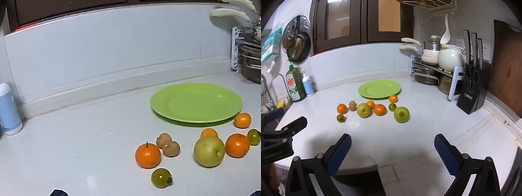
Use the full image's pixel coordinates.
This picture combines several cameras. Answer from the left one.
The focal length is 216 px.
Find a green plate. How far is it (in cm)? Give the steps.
Location: (196, 104)
Edges: (149, 100), (242, 106)
Size in the image = √((242 - 149)² + (106 - 100)²) = 93 px
True size ≈ 22.2 cm
Distance from the camera = focal length · true size / size in the image = 216 · 22.2 / 93 = 51.6 cm
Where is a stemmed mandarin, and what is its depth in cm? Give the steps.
Location: (148, 155)
Edges: (148, 142), (148, 169)
Size in the image = 169 - 142 = 27 px
True size ≈ 4.1 cm
Distance from the camera = focal length · true size / size in the image = 216 · 4.1 / 27 = 32.8 cm
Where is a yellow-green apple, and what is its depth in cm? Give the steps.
Location: (209, 151)
Edges: (193, 151), (225, 151)
Size in the image = 225 - 193 = 32 px
True size ≈ 5.0 cm
Distance from the camera = focal length · true size / size in the image = 216 · 5.0 / 32 = 33.8 cm
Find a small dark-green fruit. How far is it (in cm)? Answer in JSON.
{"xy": [161, 177], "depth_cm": 29.8}
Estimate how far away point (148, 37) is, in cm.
59.4
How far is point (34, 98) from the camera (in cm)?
53.7
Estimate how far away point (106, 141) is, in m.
0.419
